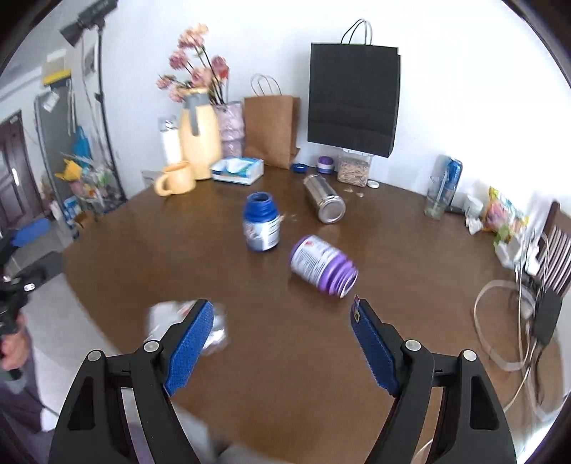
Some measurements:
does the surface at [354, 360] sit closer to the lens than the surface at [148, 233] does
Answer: yes
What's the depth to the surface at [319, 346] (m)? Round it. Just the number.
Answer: 0.26
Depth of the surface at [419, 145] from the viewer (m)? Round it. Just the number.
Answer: 0.56
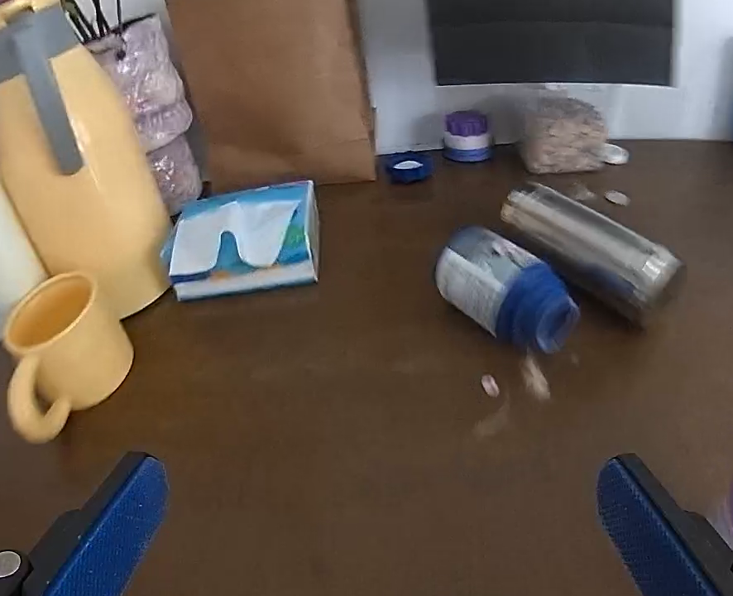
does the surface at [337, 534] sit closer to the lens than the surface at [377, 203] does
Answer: yes
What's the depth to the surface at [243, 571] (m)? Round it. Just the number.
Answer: 0.26
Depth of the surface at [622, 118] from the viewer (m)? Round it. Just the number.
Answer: 0.59
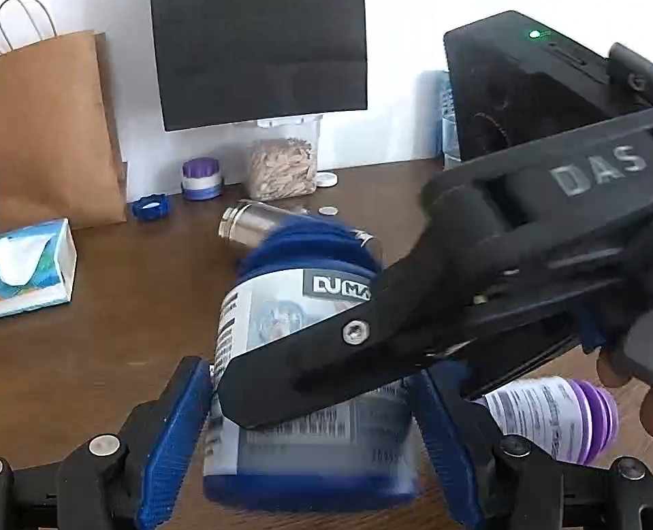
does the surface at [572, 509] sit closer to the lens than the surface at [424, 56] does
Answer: yes
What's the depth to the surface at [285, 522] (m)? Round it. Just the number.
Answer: 0.20
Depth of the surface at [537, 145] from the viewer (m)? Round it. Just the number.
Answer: 0.07
